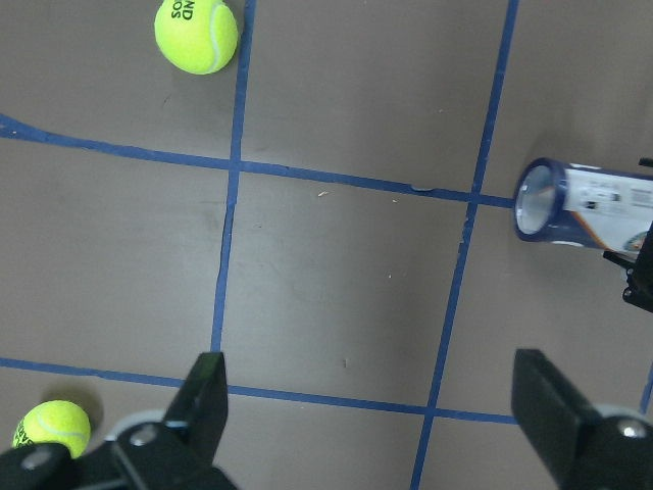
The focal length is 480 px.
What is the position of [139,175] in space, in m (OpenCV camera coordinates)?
(-0.189, -0.066, 0.460)

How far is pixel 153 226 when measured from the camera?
471 millimetres

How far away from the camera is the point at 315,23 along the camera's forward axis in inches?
17.26

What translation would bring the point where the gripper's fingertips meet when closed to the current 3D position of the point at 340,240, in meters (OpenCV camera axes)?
(-0.006, -0.042, 0.322)

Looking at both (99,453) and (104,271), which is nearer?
(99,453)

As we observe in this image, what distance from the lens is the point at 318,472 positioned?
53.6 cm

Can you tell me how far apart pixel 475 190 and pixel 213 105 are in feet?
0.878

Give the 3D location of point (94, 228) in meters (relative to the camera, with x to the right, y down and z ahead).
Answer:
(-0.237, -0.015, 0.469)

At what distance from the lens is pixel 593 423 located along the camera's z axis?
0.348ft

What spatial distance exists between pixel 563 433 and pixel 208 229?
1.340 feet

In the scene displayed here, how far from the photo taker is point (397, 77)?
451 mm

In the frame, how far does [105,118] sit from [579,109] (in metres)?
0.454

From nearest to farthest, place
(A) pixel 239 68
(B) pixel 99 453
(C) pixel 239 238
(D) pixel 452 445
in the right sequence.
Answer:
(B) pixel 99 453
(A) pixel 239 68
(C) pixel 239 238
(D) pixel 452 445

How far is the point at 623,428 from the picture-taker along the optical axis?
9.8 centimetres

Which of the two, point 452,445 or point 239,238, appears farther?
point 452,445

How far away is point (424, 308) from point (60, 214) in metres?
0.376

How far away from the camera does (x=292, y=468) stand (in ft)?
1.750

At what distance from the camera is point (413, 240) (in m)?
0.485

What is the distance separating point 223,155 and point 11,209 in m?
0.214

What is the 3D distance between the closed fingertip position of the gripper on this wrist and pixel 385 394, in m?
0.384

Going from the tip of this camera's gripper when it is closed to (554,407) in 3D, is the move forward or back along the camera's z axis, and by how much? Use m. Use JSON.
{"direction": "back", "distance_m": 0.044}

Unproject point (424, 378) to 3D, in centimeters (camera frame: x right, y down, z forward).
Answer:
(9.7, 14.6, 51.7)

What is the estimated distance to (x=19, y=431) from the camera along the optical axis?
45.4 centimetres

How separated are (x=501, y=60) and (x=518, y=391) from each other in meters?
0.394

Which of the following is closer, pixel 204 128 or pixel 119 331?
pixel 204 128

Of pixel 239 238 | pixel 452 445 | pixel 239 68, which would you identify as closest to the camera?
pixel 239 68

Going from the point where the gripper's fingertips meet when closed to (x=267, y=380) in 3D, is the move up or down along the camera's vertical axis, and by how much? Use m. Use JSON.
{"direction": "down", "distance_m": 0.108}
